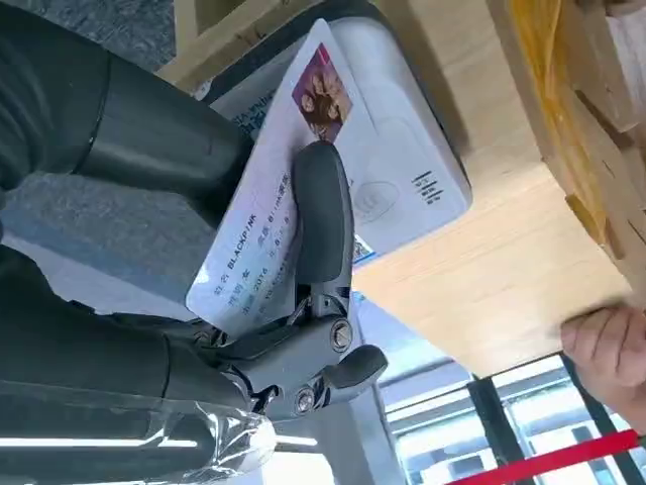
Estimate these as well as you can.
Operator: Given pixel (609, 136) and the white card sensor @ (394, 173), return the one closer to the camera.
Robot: Pixel (609, 136) is closest.
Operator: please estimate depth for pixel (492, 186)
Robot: It's 249 millimetres away.
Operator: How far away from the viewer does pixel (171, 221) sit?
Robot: Its depth is about 1257 millimetres.
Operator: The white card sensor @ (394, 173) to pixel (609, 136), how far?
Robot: I'd say 80 millimetres.
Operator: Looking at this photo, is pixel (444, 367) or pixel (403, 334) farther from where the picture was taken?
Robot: Pixel (444, 367), it's more distant.
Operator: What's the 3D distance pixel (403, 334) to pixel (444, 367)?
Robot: Around 759 millimetres.
